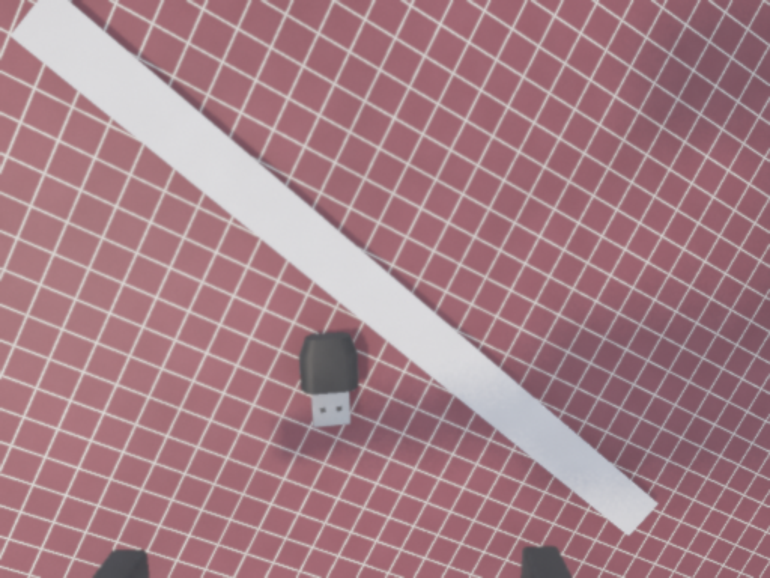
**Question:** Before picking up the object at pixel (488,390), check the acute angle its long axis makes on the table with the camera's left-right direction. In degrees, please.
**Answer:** 41°

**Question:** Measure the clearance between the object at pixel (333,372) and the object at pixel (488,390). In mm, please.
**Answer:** 6 mm

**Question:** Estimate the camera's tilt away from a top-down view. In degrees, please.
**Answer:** 14°

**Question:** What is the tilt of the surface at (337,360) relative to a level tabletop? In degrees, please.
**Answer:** 4°

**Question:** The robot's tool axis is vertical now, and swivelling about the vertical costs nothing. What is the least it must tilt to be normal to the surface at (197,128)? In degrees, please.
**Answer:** 0°

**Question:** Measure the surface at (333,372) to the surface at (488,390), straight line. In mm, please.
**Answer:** 55 mm

